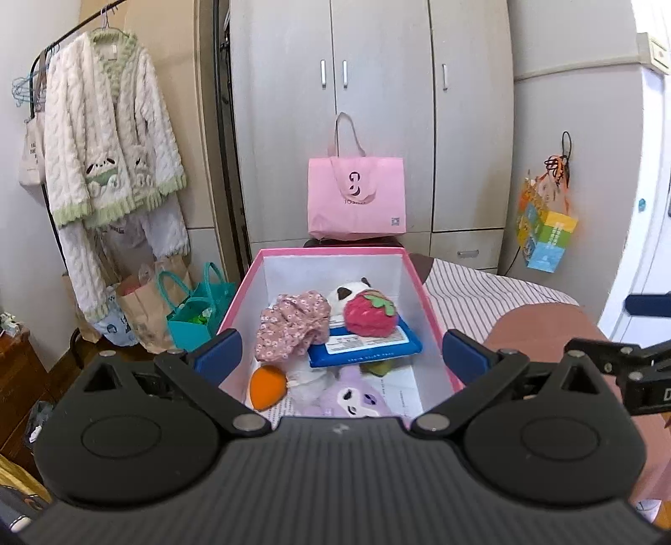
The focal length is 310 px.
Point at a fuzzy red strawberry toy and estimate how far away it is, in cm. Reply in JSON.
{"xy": [369, 315], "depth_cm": 33.0}
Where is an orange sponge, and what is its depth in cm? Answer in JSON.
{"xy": [269, 381], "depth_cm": 30.9}
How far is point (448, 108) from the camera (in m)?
0.985
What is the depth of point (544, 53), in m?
0.732
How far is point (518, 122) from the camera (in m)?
1.033
